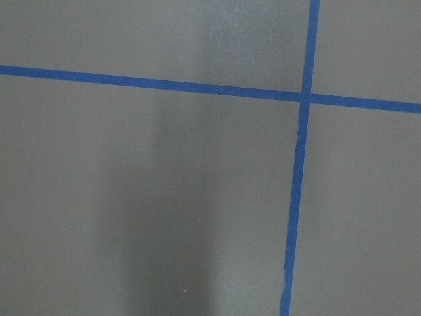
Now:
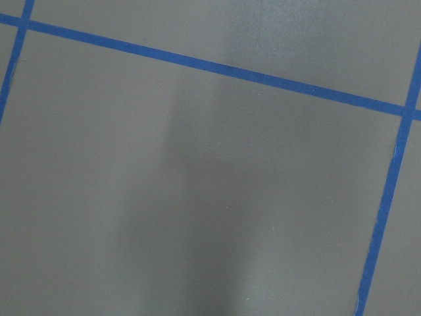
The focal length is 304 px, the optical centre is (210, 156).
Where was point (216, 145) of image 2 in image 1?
[137, 151]
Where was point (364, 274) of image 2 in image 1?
[287, 251]
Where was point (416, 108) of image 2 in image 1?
[312, 92]
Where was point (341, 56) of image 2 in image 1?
[239, 55]
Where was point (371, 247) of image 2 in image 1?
[290, 225]
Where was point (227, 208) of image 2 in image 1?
[154, 208]
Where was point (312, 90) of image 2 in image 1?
[217, 89]
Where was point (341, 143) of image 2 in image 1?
[250, 134]
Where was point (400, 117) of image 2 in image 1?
[299, 103]
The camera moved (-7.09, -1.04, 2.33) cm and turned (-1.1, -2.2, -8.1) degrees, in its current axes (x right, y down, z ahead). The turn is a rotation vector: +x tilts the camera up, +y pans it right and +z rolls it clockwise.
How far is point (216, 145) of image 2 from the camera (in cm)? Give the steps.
In image 1: (137, 151)
Lens distortion: small
Without the rotation = (137, 151) rotated by (1.1, 2.2, 8.1) degrees = (151, 136)
Shift in x = 151 − 216 = -65 px
Pixels from centre = 151 − 210 = -59 px
Depth = (focal length × move right − pixels from centre × move ahead) ÷ shift = (304 × (-7.09) − (-59) × 2.33) ÷ (-65) = (-2155.36 − (-137.47)) ÷ (-65) = -2017.89 ÷ (-65) = 31.0 cm
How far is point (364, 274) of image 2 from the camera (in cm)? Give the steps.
In image 1: (287, 251)
Lens distortion: small
Without the rotation = (287, 251) rotated by (1.1, 2.2, 8.1) degrees = (285, 256)
Shift in x = 285 − 364 = -79 px
Pixels from centre = 285 − 210 = 75 px
Depth = (focal length × move right − pixels from centre × move ahead) ÷ shift = (304 × (-7.09) − 75 × 2.33) ÷ (-79) = (-2155.36 − 174.75) ÷ (-79) = -2330.11 ÷ (-79) = 29.5 cm
